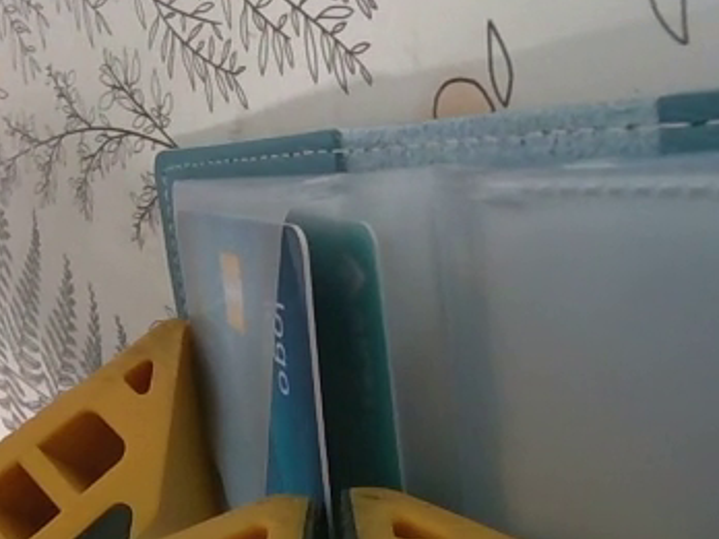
camera to the surface at x=538, y=509 longer than camera to the surface at x=141, y=467? True or false? Answer: False.
distance from camera to the thin dark blue credit card at x=288, y=362 in inches? Answer: 4.3 inches.
Tell me how far into the scene the surface at x=397, y=259 sits, measured from the camera. (in inches) Answer: 4.0 inches.
How far into the scene is the teal card at x=364, y=341, counting from the camera in inches? Answer: 4.1 inches.
I'm trying to figure out if the surface at x=166, y=139 or the surface at x=684, y=240 is closer to the camera. Which? Answer: The surface at x=684, y=240.
Is the surface at x=85, y=362 or the surface at x=614, y=440 the nearer one? Answer: The surface at x=614, y=440.
